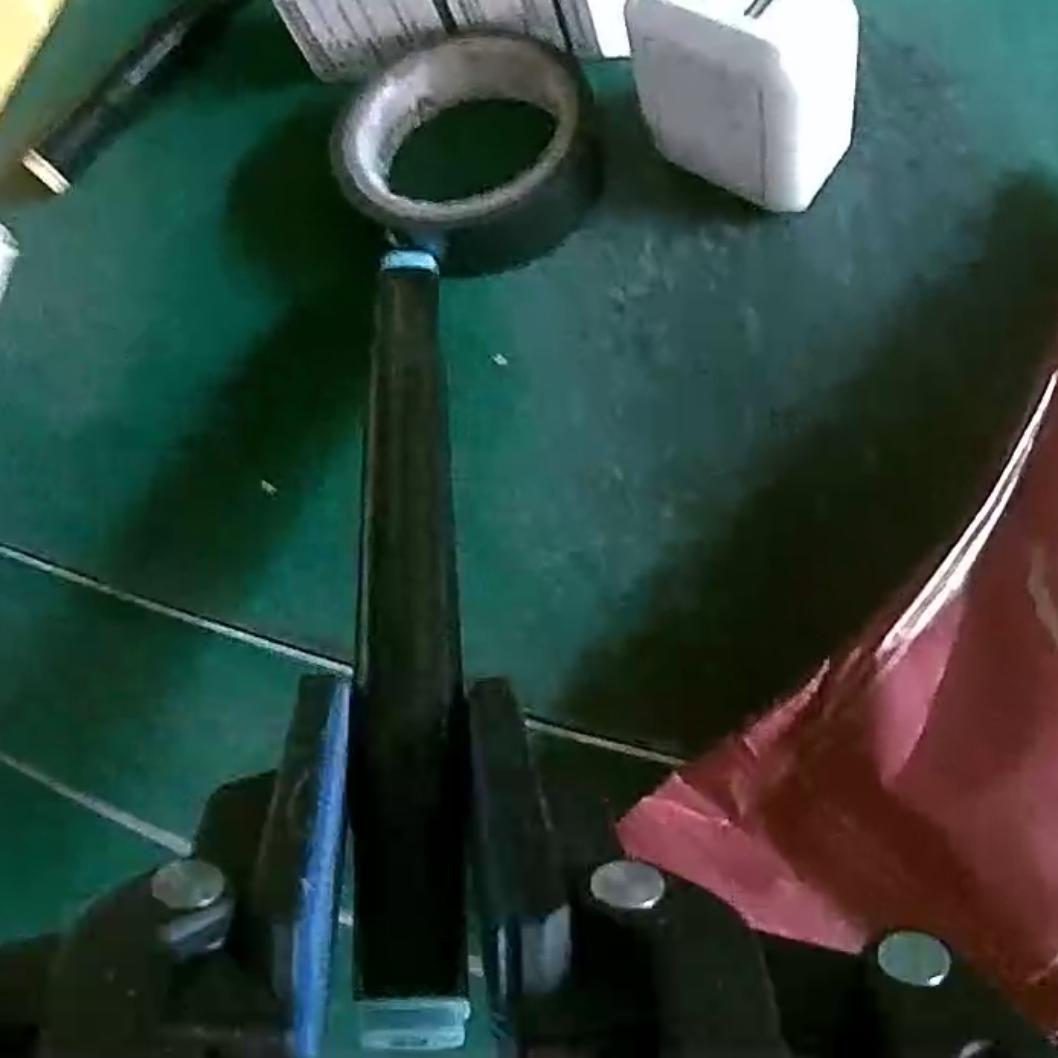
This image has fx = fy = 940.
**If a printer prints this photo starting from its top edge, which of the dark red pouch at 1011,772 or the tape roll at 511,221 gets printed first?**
the tape roll

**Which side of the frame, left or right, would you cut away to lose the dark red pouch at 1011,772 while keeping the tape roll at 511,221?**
right

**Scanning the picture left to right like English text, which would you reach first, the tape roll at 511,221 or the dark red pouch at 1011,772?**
the tape roll

